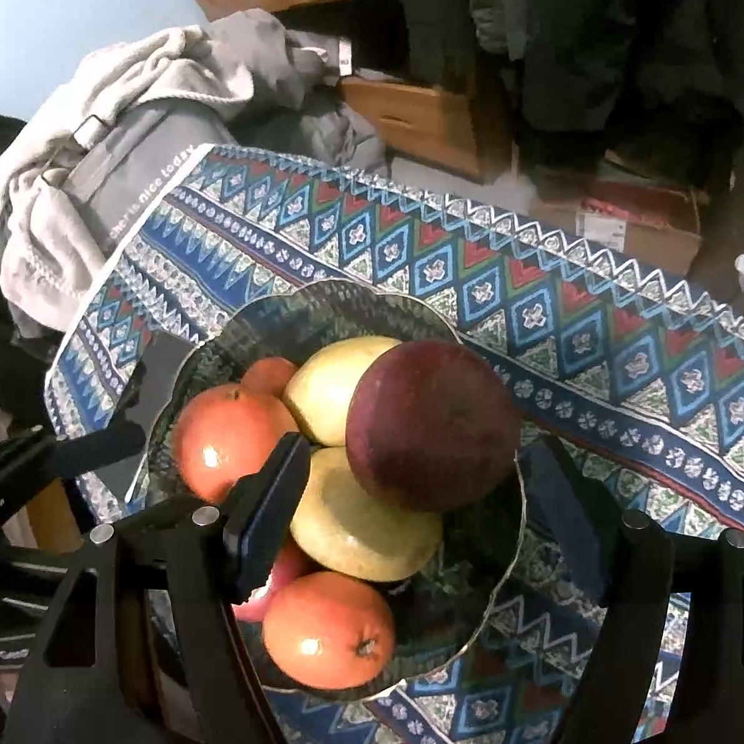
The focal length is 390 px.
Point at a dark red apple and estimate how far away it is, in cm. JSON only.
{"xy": [433, 428], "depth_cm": 12.7}
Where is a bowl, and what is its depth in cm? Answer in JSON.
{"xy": [443, 605], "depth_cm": 17.1}
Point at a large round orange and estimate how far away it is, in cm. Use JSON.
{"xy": [325, 628], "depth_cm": 12.6}
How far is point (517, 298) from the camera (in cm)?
23.0
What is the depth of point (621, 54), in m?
0.261
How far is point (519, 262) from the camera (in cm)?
23.5
